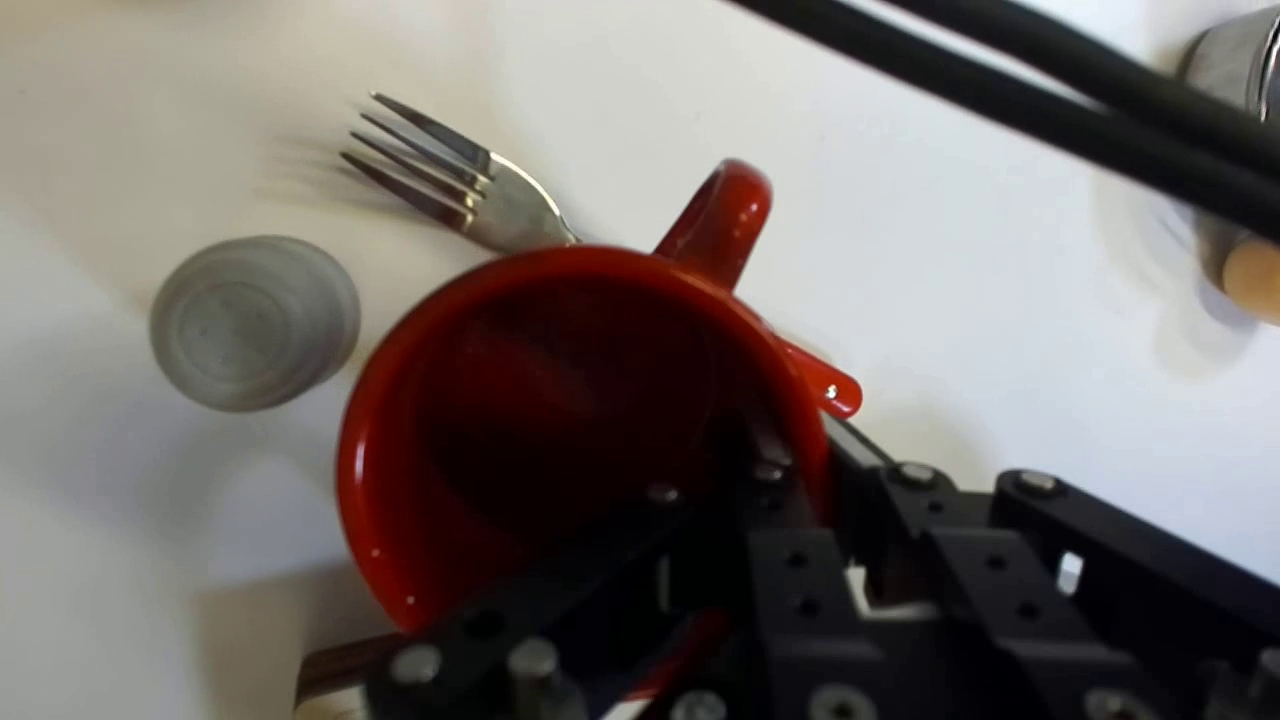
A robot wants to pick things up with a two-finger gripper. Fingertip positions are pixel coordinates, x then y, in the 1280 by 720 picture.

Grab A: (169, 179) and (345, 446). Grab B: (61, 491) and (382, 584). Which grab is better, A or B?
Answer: A

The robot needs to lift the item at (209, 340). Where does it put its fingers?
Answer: [[207, 202], [308, 431]]

